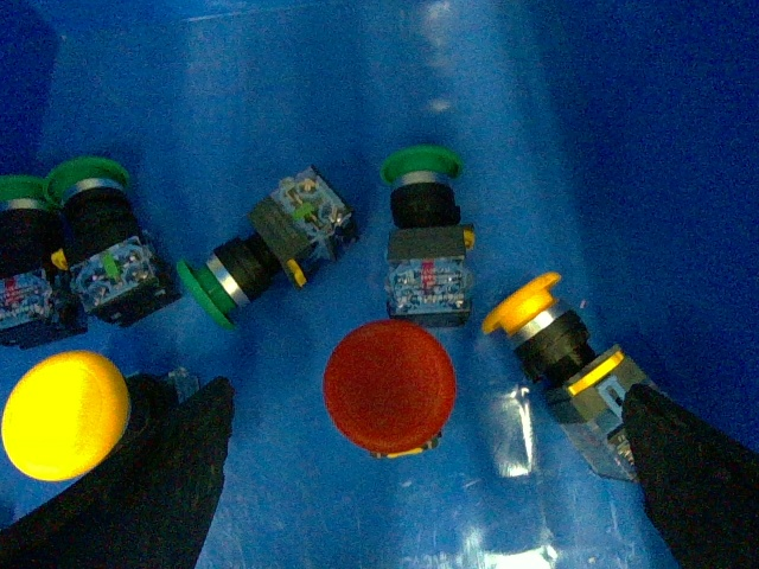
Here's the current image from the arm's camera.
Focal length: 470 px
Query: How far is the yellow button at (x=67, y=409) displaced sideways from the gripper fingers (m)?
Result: Left 0.101 m.
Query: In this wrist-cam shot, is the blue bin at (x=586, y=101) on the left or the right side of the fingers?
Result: Right.
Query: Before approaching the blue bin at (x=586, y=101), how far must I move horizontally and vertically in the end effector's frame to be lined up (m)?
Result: Right 0.096 m, then up 0.033 m.
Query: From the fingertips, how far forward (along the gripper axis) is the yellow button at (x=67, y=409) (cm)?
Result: 2.5 cm.
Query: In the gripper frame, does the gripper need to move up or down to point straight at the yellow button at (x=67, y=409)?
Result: Down.
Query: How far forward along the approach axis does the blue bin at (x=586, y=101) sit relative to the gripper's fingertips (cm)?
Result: 17.5 cm.
